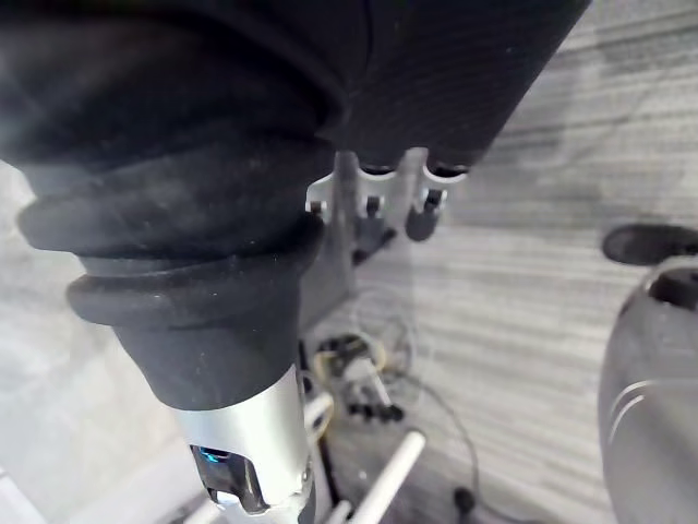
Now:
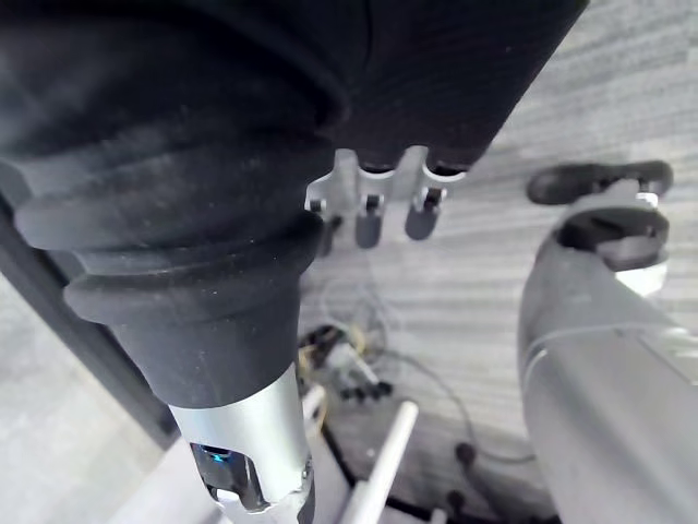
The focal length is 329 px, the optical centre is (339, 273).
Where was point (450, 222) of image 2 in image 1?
[511, 257]
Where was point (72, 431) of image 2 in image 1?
[115, 382]
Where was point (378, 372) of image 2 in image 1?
[393, 395]
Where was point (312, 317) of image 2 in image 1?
[340, 324]
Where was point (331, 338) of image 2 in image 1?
[353, 349]
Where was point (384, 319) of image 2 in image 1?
[413, 341]
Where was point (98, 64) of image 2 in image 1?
on the gripper
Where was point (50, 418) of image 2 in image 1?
[98, 364]
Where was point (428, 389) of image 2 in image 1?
[441, 424]
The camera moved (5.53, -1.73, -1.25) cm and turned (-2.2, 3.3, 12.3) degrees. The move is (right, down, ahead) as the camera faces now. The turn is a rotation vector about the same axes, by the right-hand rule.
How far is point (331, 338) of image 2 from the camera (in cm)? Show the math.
Same point in image 1: (353, 349)
Lens distortion: small
Without the rotation = (353, 349) rotated by (2.2, -3.3, -12.3) degrees = (349, 333)
Parallax in x = 349 - 331 = 18 px
Pixels from centre = 349 - 339 = 10 px
Depth = (focal length × move right - pixels from centre × move ahead) / parallax = (329 × 5.53 - 10 × (-1.25)) / 18 = (1819.37 - (-12.5)) / 18 = 1831.87 / 18 = 101.8 cm
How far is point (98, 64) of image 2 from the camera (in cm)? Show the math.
Same point in image 1: it moves with the camera, so can't triangulate
Depth ≈ 4.1 cm
